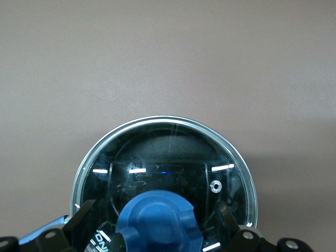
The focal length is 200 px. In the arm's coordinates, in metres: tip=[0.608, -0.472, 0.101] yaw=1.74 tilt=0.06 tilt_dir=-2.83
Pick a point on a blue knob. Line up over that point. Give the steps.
Blue knob: pixel (159, 219)
Spot straight below the gripper: (157, 205)
Gap right in the image ≈ 0.003 m
Gap up in the image ≈ 0.000 m
Image right, in the arm's axes = (cos(yaw), sin(yaw)) = (cos(1.74), sin(1.74)) = (-0.168, 0.986)
Image up, in the arm's axes = (-sin(yaw), cos(yaw)) = (-0.986, -0.168)
Move = gap right × image right + gap up × image up = 0.003 × (-0.168, 0.986) + 0.000 × (-0.986, -0.168) = (-0.001, 0.003) m
Goal = tip + move = (0.608, -0.472) + (-0.001, 0.003) = (0.607, -0.469) m
Distance to move = √((-0.001)² + 0.003²) = 0.003 m
Lined up already (within 0.02 m)? 0.003 < 0.02, so yes
